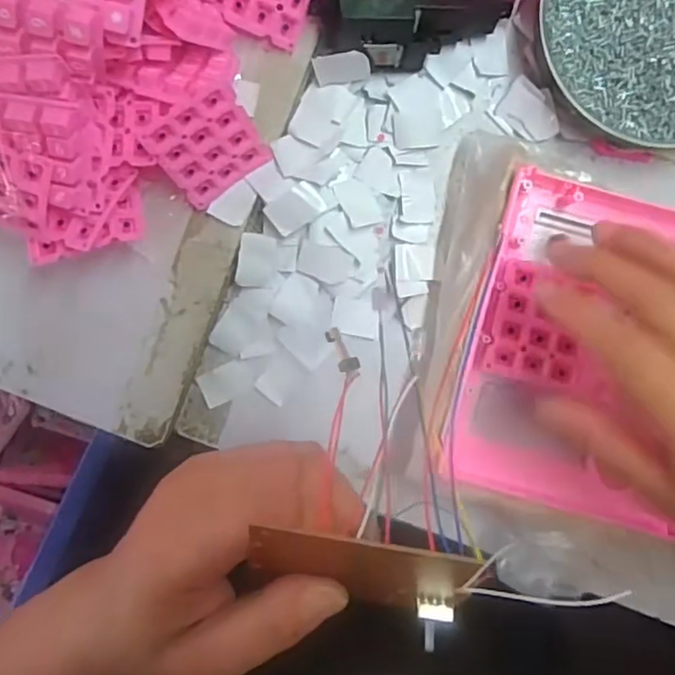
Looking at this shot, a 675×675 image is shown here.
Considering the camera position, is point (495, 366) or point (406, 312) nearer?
point (495, 366)

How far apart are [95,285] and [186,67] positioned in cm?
12.9

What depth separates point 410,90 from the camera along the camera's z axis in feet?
1.08

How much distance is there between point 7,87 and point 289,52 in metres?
0.14

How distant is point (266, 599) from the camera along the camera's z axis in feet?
0.71

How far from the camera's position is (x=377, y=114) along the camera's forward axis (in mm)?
334

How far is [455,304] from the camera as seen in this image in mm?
324

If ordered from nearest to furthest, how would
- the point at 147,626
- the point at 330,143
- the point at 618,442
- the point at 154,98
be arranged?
the point at 147,626
the point at 618,442
the point at 154,98
the point at 330,143

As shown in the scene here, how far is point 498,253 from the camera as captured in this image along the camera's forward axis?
0.31m

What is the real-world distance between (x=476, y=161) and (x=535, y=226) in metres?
0.05

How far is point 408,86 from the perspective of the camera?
32.9 centimetres

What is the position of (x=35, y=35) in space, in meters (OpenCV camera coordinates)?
(-0.123, -0.123, 0.238)

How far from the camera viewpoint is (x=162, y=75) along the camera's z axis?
293mm

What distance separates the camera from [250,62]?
0.33m

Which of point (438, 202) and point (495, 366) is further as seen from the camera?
point (438, 202)

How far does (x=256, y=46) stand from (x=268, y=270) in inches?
4.90

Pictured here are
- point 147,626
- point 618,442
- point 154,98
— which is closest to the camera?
point 147,626

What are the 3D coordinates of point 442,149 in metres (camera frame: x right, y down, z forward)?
(0.061, -0.109, 0.343)

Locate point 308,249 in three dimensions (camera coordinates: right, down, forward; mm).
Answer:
(-16, -50, 341)

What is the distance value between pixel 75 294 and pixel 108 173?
0.267 ft

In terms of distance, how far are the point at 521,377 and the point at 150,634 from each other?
0.20m

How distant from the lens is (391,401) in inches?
13.75

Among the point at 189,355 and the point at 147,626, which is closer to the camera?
the point at 147,626
